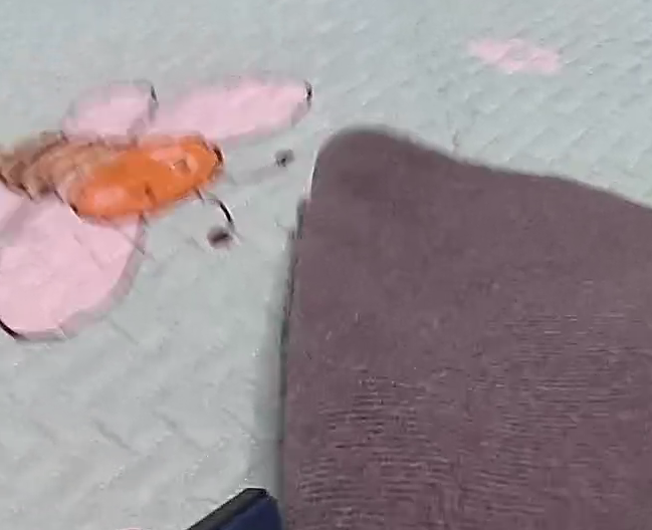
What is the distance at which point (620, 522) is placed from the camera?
138mm

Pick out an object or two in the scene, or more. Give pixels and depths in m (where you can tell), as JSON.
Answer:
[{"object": "bed", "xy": [597, 38], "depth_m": 0.460}, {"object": "folded grey cloth", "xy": [526, 400]}]

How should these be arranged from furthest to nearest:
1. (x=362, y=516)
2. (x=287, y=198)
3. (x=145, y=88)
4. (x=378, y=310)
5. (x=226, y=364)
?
(x=145, y=88)
(x=287, y=198)
(x=226, y=364)
(x=378, y=310)
(x=362, y=516)

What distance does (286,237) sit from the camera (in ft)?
0.952

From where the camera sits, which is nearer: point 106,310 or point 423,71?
point 106,310

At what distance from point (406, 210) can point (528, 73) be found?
0.697 feet

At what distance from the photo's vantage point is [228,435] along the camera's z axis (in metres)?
0.222

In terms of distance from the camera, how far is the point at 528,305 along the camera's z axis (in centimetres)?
20.9

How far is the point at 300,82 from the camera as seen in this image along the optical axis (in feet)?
1.257

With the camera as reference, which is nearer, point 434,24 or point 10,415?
point 10,415

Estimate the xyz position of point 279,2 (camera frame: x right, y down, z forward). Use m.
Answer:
(-0.035, -0.168, 0.465)

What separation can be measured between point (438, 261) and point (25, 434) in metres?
0.139

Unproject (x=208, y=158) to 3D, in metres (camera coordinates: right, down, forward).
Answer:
(-0.053, -0.047, 0.330)

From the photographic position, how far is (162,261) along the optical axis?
0.912ft

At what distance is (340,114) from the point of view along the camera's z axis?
1.181 ft

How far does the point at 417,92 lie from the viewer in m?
0.381

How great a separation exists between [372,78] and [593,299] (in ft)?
0.711

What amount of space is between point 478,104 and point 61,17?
270 mm
